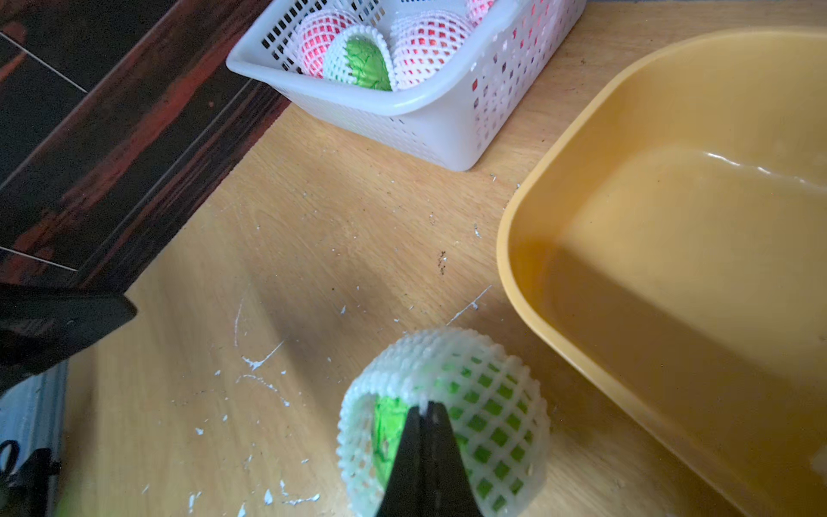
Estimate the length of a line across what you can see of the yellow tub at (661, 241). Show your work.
True span ≈ 16.5 cm
Opposite edges: (662, 50), (662, 441)
Apparent span = 441 - 50 = 391 px
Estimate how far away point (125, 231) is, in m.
0.477
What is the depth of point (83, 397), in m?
0.366
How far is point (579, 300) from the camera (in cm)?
16.8
